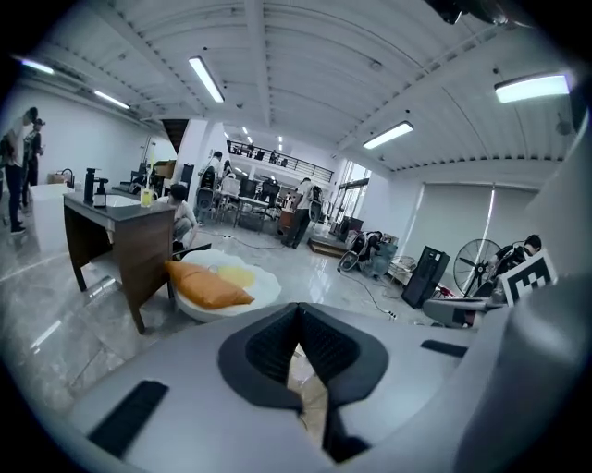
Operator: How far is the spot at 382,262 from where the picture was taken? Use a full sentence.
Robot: The spot at 382,262 lies at roughly 290 cm from the camera.
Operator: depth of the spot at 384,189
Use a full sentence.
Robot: From where the picture was taken, the spot at 384,189 is about 376 cm away.
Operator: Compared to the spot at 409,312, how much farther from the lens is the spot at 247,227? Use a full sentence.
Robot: Relative to the camera, the spot at 247,227 is deeper than the spot at 409,312 by 195 cm.
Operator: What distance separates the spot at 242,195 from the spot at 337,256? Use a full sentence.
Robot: Going straight from the spot at 242,195 to the spot at 337,256 covers 304 cm.
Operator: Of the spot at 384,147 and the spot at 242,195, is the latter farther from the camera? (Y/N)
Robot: Y
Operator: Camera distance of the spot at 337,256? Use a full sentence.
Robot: The spot at 337,256 sits 342 cm from the camera.
